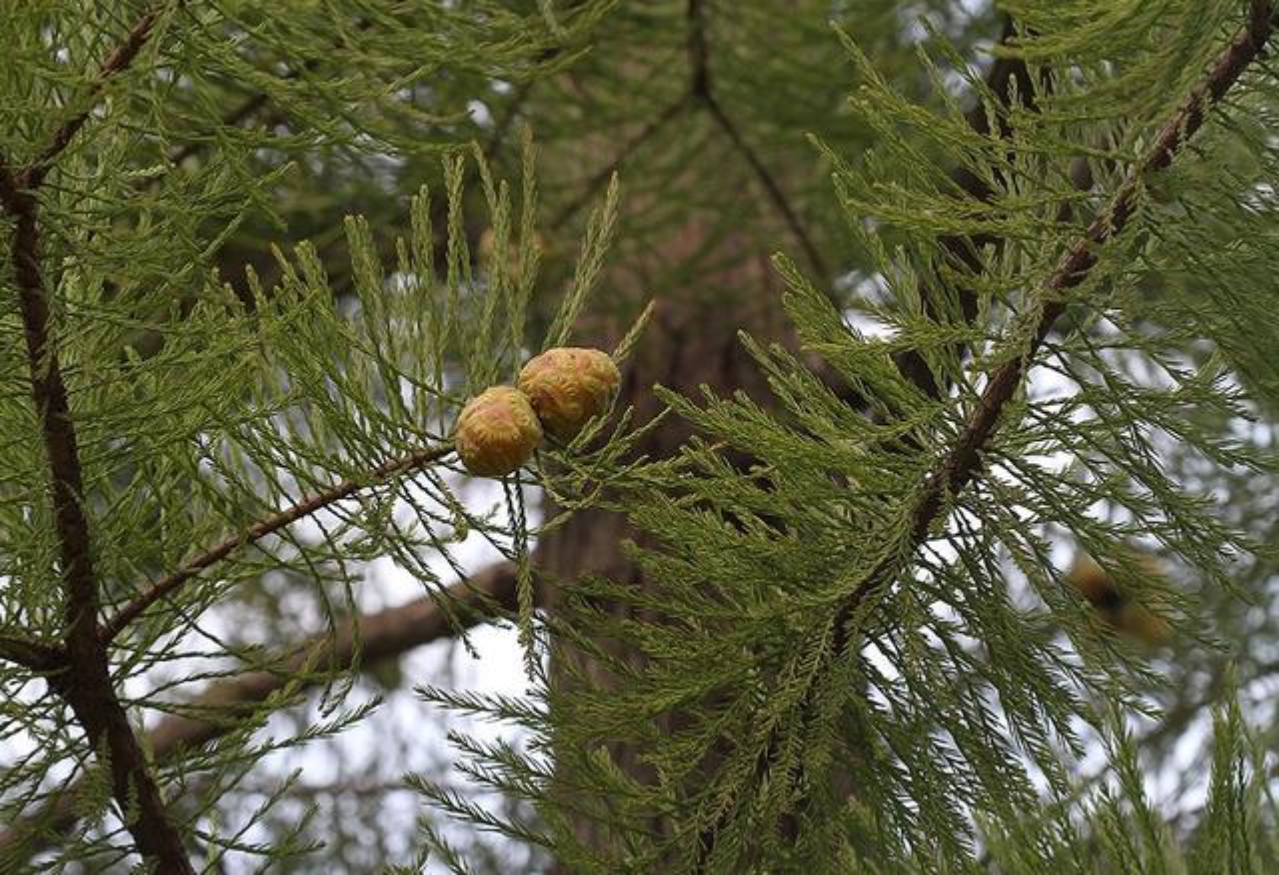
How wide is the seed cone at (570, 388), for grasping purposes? about 23 millimetres
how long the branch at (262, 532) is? about 101 millimetres
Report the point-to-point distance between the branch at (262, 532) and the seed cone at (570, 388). about 89 millimetres
